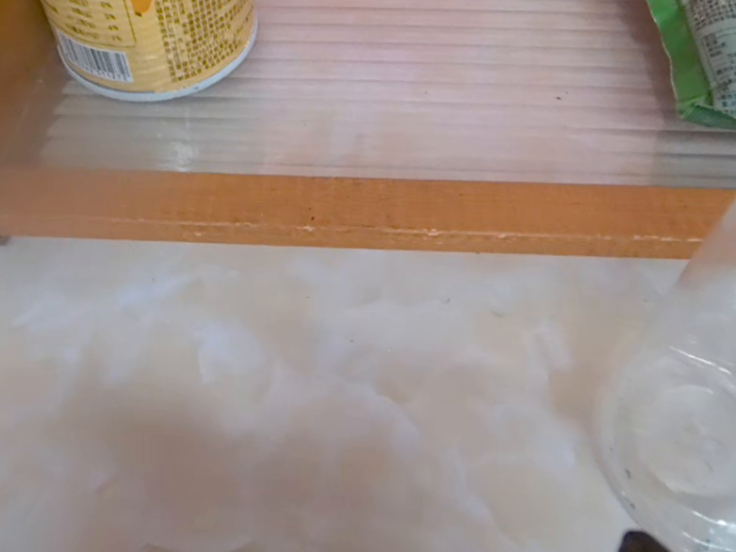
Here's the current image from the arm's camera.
Okay, how far behind the spot at (6,488) does the spot at (382,73) sit in centimeters? Digits only.
8
Please report the distance between the lens and the spot at (502,399). Give it in centimeters. Digits only.
18
Check: the spot at (31,440) nearer than 11 centimetres to camera? (Y/N)
N
What's the range from the camera to the spot at (94,443) in centimeters? Digits only.
17
At what distance from the camera does the spot at (80,417) appear in centimeters? Digits only.
17
From this vantage point, how far off is the spot at (524,201) in centimeters? Digits only.
19
